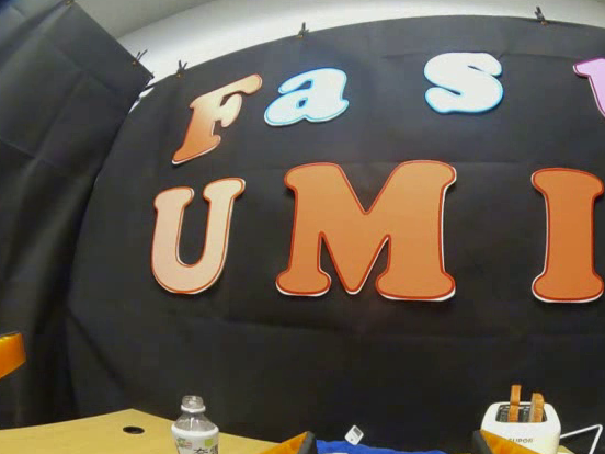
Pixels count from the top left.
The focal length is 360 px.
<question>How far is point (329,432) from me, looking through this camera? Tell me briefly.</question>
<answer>Point (329,432) is at a depth of 59.6cm.</answer>
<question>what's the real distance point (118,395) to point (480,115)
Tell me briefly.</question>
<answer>A string stretched from point (118,395) to point (480,115) would measure 125.6cm.</answer>
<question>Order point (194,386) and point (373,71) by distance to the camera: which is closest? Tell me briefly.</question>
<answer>Of the two, point (194,386) and point (373,71), the one nearest the camera is point (194,386).</answer>
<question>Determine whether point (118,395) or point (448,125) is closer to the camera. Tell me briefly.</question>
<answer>Of point (118,395) and point (448,125), the lower depth value goes to point (448,125).</answer>
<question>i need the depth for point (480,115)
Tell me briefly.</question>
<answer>The estimated depth of point (480,115) from the camera is 67.1cm.</answer>
